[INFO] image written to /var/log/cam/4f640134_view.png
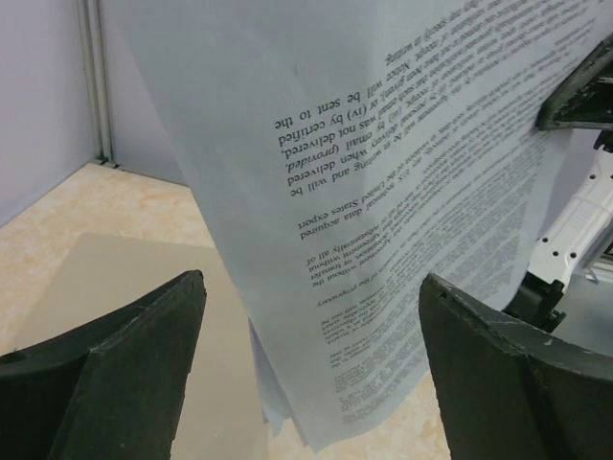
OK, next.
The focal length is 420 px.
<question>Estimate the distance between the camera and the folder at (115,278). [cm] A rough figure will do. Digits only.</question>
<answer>60</answer>
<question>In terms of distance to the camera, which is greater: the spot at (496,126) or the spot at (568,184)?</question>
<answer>spot at (568,184)</answer>
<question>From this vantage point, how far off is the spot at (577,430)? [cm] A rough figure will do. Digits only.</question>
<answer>6</answer>
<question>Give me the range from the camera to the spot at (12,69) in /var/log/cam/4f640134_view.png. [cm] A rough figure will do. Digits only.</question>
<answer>61</answer>
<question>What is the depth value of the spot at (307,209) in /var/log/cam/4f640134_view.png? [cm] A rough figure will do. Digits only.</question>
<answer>11</answer>
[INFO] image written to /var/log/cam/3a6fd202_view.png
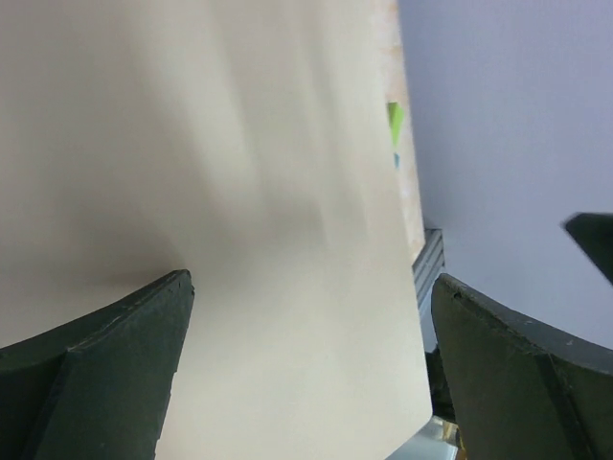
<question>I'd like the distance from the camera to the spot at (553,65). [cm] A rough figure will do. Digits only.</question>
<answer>57</answer>
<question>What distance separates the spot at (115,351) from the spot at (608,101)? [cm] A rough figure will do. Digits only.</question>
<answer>68</answer>
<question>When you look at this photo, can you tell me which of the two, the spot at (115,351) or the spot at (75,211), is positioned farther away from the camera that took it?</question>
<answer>spot at (75,211)</answer>
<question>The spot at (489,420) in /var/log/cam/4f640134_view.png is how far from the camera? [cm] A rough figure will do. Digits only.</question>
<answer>9</answer>
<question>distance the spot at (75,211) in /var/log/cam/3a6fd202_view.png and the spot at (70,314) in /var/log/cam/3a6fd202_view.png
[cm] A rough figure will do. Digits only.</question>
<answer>4</answer>
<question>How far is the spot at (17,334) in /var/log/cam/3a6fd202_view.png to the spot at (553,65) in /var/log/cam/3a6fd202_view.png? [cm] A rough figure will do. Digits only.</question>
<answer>67</answer>
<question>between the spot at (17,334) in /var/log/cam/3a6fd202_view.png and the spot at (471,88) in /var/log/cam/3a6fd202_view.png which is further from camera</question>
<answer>spot at (471,88) in /var/log/cam/3a6fd202_view.png</answer>
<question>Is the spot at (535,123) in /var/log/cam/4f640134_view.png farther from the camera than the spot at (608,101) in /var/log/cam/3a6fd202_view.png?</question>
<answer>No.</answer>
